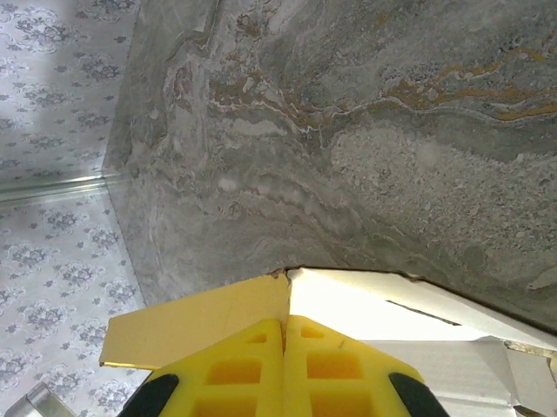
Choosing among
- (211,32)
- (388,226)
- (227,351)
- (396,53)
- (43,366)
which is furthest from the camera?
(43,366)

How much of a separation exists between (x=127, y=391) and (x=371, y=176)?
63.6 cm

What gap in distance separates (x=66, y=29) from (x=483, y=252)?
474 mm

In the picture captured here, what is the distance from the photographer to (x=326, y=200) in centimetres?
23.1

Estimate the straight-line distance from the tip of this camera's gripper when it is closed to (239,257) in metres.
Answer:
0.248

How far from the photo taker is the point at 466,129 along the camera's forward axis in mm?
154

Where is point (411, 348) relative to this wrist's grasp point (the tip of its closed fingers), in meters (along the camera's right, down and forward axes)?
(0.069, 0.039, 0.087)

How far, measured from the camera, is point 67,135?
562mm

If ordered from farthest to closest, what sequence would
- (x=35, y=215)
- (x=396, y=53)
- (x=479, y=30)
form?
(x=35, y=215) > (x=396, y=53) > (x=479, y=30)

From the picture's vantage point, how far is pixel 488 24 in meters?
0.139

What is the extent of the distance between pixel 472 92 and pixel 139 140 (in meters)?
0.452

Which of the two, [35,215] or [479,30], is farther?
[35,215]

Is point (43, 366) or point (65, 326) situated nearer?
point (43, 366)

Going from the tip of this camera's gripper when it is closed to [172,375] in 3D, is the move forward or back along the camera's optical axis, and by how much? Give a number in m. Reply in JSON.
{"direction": "back", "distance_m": 0.029}

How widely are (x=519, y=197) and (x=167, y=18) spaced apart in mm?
362

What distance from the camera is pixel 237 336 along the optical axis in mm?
80

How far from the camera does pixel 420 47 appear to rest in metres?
0.162

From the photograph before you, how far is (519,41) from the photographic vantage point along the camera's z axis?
0.133 meters

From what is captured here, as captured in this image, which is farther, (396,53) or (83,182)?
(83,182)

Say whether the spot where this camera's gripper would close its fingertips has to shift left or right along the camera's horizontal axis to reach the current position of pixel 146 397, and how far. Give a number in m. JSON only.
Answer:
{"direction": "left", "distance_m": 0.024}

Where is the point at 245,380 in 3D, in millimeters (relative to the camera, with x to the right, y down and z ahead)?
(-7, 37, 73)

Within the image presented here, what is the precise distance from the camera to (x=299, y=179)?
0.247 metres

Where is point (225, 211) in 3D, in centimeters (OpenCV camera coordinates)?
(-5.4, 0.3, 34.1)

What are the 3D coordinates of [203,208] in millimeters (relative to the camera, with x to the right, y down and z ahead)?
(-85, 0, 378)

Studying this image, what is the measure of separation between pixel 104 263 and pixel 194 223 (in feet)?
1.254

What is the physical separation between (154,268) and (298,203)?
39.6 cm

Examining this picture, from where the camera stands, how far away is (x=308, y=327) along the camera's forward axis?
0.084 metres
